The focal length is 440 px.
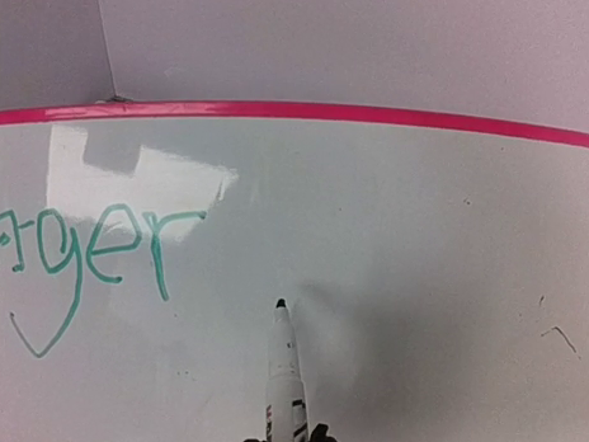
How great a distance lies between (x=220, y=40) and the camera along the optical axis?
1.967ft

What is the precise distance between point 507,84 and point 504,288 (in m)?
0.358

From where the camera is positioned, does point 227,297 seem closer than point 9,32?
Yes

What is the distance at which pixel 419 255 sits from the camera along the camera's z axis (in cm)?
15.4

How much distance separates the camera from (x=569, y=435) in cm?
16.6

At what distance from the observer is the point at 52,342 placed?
15.7 cm

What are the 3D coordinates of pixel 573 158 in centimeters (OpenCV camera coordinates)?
(11.1, -2.6, 15.0)

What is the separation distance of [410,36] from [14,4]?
0.588 m

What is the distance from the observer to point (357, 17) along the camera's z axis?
0.475 meters

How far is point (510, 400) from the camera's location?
0.532 ft

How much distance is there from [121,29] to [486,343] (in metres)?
0.765

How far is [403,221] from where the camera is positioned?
0.152 m

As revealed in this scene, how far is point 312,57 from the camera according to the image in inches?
21.41

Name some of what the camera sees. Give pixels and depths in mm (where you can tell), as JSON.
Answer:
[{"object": "board", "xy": [461, 314], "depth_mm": 157}, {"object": "white marker", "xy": [284, 376]}]

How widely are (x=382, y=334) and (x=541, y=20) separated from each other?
15.29 inches

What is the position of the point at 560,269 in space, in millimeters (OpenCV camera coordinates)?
(109, 19, 156)

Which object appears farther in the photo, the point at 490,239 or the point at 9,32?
the point at 9,32
